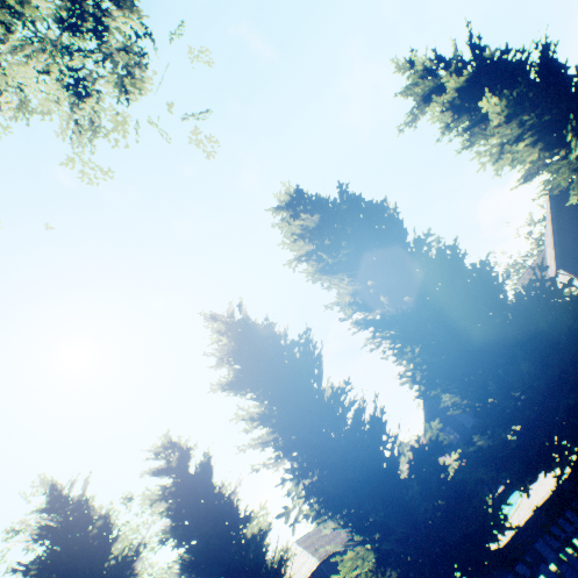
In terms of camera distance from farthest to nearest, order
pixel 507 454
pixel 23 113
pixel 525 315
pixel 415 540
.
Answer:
1. pixel 23 113
2. pixel 415 540
3. pixel 507 454
4. pixel 525 315

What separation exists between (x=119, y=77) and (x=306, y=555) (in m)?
47.4

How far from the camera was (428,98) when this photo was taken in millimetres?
12531

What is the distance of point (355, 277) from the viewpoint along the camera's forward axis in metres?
9.95

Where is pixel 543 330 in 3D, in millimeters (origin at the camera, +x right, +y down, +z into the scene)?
(4933, 815, 6747)

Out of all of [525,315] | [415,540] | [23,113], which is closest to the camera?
[525,315]

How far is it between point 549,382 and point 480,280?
2.49 m

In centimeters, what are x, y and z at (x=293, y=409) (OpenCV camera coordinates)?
(19, 359, 1094)

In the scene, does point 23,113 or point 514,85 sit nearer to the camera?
point 514,85

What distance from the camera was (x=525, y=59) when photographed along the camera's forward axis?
34.0 ft

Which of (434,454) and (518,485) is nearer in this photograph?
(518,485)

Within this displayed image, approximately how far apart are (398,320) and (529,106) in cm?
706

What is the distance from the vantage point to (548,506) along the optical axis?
22.9 feet

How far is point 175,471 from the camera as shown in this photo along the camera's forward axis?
12.6 m

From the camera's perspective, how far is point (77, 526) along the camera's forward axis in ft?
49.4

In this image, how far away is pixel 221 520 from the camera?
12025mm

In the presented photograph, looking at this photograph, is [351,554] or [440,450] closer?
[440,450]

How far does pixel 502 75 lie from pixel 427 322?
26.0 feet

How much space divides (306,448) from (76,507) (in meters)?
11.2

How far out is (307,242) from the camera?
11.9 metres

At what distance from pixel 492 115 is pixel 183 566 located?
15905 millimetres

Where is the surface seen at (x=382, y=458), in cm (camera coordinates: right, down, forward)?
(251, 453, 962)

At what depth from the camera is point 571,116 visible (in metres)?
8.65
